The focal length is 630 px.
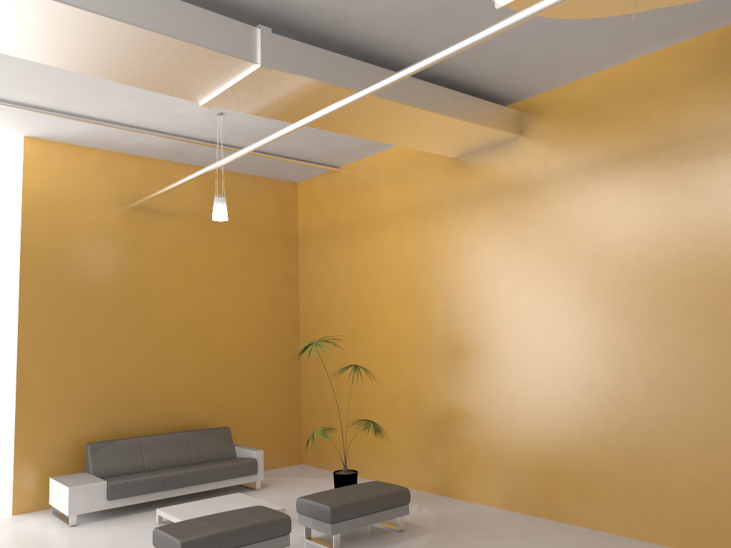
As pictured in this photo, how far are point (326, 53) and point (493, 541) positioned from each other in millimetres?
4621

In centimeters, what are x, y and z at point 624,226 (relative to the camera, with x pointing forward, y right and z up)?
(606, 248, 45)

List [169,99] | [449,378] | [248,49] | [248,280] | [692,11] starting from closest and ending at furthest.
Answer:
1. [248,49]
2. [692,11]
3. [169,99]
4. [449,378]
5. [248,280]

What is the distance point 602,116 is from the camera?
20.6 ft

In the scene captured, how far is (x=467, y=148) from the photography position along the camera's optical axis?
7.37 meters

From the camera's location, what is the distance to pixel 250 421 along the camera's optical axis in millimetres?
9389

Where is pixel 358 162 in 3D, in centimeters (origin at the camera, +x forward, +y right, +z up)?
(919, -11, 162)

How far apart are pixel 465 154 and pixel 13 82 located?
488 cm

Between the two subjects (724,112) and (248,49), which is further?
(724,112)

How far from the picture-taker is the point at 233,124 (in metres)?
7.56

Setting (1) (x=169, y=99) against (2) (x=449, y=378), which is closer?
(1) (x=169, y=99)

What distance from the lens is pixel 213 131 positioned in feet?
25.6

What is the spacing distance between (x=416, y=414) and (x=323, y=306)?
2.43 metres

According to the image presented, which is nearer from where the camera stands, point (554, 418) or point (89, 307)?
point (554, 418)

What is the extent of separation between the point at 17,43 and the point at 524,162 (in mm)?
4914

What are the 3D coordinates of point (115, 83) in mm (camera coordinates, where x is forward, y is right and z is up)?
(6289, -2485, 1897)

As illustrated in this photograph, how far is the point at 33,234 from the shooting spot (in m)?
7.72

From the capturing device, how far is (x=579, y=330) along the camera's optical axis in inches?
251

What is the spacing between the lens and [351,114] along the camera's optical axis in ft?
19.8

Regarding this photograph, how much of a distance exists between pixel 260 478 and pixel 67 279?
3528 millimetres

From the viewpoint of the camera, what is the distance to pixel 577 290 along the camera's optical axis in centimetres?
641

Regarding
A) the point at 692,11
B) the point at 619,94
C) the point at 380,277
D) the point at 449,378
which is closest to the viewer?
the point at 692,11

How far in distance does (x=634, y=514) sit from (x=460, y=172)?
4.13 metres
